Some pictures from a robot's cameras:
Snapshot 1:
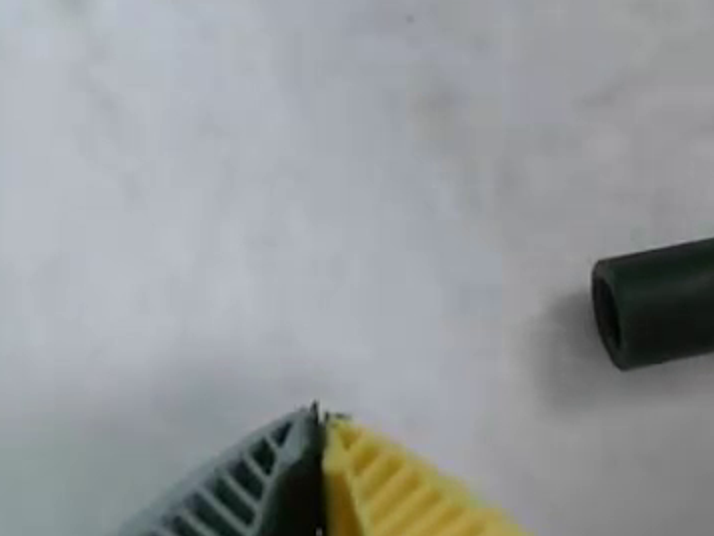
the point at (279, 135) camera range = 16.3 cm
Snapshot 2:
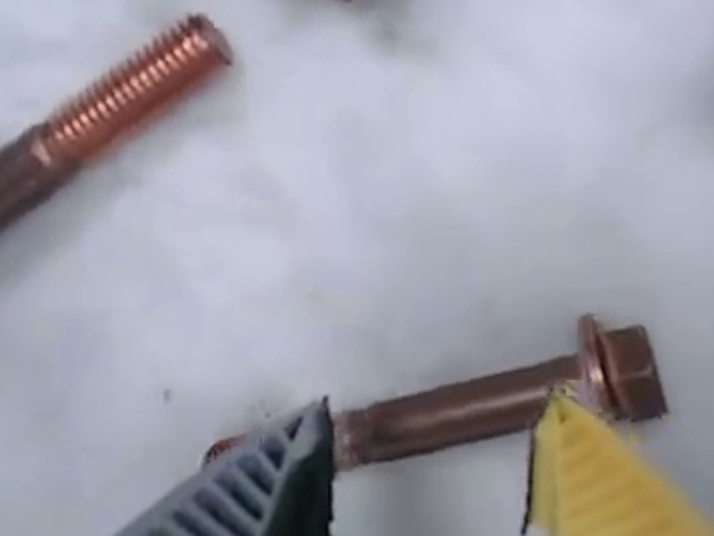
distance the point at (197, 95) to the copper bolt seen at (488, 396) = 6.2 cm
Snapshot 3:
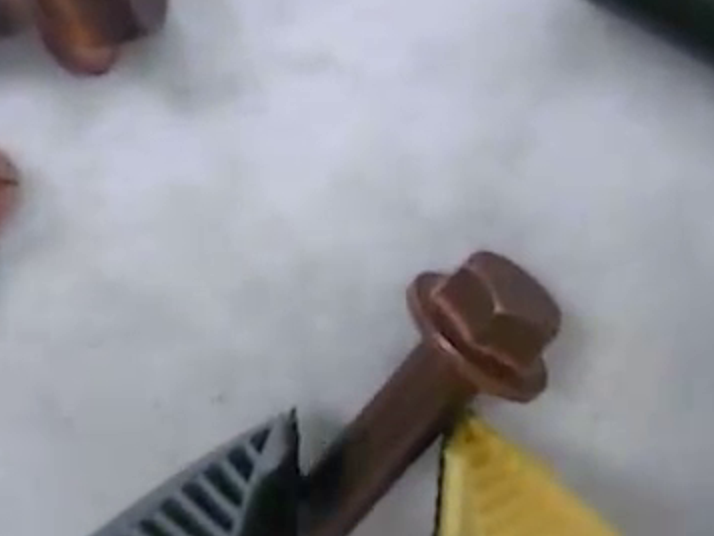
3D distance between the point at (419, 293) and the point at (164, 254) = 3.2 cm
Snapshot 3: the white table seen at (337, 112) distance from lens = 10.7 cm
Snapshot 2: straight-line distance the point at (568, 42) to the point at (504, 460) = 6.8 cm
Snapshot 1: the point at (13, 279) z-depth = 15.9 cm
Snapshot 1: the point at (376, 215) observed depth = 15.8 cm
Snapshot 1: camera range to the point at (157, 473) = 15.0 cm
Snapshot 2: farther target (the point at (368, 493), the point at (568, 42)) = the point at (368, 493)
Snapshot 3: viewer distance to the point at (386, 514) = 12.9 cm
